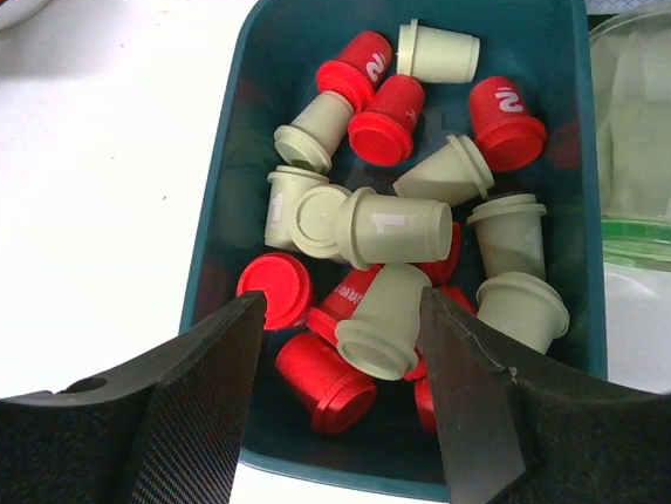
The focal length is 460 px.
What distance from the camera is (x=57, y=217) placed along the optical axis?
0.318m

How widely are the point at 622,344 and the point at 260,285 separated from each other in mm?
171

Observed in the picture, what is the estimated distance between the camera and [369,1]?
25.0 centimetres

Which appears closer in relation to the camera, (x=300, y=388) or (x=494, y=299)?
(x=494, y=299)

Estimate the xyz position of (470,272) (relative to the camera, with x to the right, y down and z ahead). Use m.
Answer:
(0.069, 0.011, 0.236)

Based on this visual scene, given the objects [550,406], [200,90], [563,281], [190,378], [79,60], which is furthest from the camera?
[79,60]

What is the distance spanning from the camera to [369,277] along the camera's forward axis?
0.217 meters

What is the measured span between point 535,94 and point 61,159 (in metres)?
0.319

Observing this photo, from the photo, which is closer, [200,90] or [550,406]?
[550,406]

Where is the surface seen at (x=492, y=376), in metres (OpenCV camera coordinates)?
(0.027, 0.022, 0.080)

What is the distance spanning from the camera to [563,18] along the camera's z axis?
202mm

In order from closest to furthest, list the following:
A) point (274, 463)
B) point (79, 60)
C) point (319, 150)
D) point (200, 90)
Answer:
point (274, 463) → point (319, 150) → point (200, 90) → point (79, 60)

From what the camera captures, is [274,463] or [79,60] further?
[79,60]

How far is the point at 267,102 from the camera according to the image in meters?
0.255

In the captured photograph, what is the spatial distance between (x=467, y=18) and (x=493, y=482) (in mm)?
241

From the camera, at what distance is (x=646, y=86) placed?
0.179m

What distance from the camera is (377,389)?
0.227 meters

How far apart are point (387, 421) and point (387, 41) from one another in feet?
0.683

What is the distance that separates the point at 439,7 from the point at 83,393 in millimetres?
252

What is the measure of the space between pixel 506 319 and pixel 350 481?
83 mm

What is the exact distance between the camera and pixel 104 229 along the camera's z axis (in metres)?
0.305

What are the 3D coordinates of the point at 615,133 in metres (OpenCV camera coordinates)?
(0.111, -0.047, 0.179)

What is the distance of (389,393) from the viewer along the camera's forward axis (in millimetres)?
226
